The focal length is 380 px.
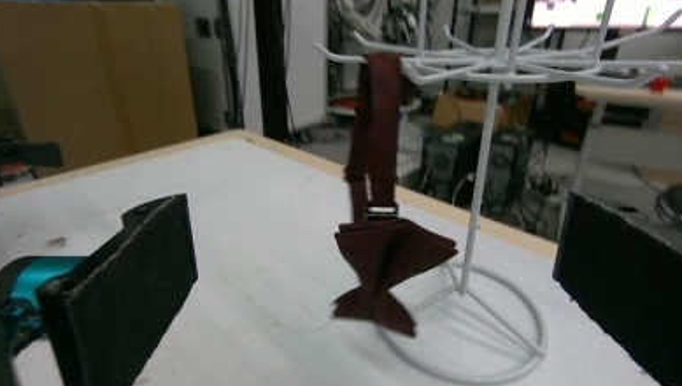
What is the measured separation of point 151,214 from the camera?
74mm

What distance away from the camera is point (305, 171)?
0.583 meters

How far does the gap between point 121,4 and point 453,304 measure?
2.001 m

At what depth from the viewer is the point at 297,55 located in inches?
97.77

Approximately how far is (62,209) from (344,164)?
6.675 feet

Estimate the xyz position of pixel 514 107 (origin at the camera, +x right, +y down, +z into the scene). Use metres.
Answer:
(1.096, -0.537, 2.420)

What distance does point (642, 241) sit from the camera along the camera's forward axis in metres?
0.070

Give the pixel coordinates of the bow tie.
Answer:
[388, 253]

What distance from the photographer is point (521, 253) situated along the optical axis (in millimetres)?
394

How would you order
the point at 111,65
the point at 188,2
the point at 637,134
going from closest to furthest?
the point at 637,134, the point at 111,65, the point at 188,2

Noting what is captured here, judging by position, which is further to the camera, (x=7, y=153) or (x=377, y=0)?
(x=377, y=0)

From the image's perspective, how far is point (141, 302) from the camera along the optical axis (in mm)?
69

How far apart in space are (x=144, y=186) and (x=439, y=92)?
3151mm

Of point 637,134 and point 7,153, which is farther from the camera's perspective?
point 637,134

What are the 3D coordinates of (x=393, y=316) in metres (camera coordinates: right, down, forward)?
(0.033, 0.078, 0.240)

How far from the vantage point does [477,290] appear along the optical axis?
345 mm

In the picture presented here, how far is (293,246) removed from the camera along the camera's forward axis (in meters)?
0.405

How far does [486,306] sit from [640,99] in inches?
45.41
